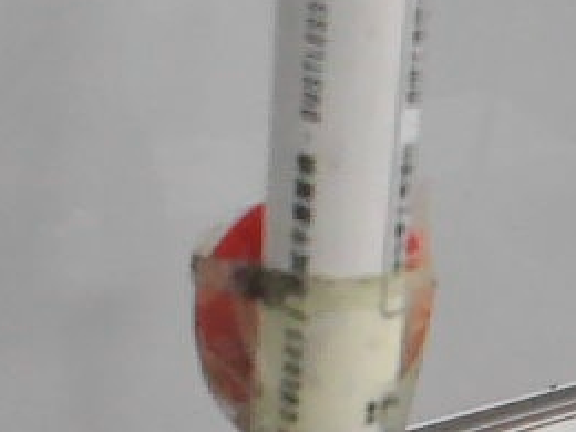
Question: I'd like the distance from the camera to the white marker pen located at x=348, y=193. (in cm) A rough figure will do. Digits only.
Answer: 10

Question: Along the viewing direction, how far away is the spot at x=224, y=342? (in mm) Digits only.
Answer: 115

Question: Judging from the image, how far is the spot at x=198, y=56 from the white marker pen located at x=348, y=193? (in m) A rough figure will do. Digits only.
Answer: 0.08

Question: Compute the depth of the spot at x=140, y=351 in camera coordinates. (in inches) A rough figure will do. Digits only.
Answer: 7

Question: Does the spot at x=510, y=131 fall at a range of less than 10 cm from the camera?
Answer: No

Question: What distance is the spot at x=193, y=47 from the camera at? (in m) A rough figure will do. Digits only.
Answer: 0.17

